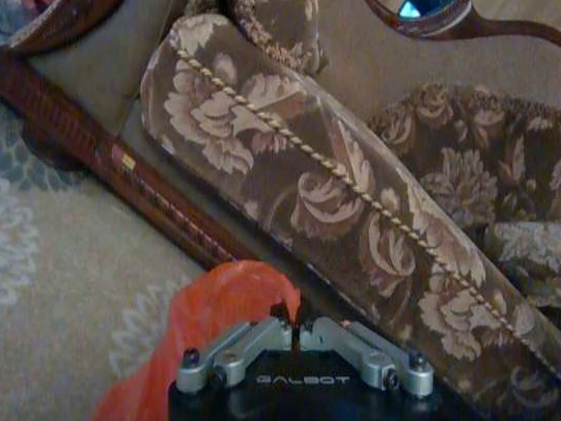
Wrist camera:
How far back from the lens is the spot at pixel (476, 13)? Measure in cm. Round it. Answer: I'd say 146 cm.
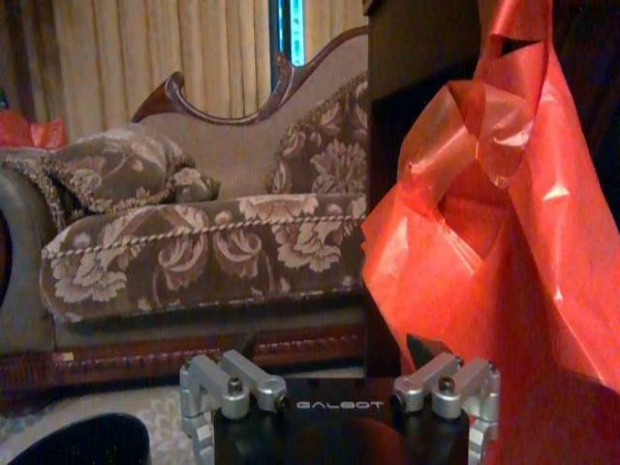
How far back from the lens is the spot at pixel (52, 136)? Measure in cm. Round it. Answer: I'd say 143 cm.
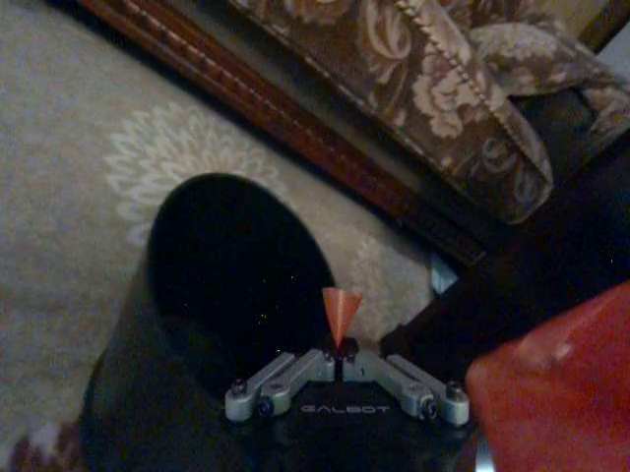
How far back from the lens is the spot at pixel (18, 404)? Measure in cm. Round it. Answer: I'd say 37 cm.
